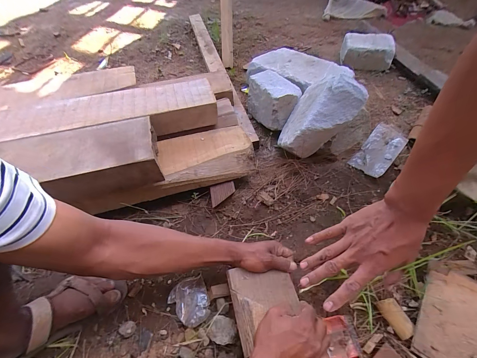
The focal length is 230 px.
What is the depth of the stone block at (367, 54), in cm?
98.8
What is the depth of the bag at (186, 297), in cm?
49.9
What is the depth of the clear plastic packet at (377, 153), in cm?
70.7
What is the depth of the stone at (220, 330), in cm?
46.2
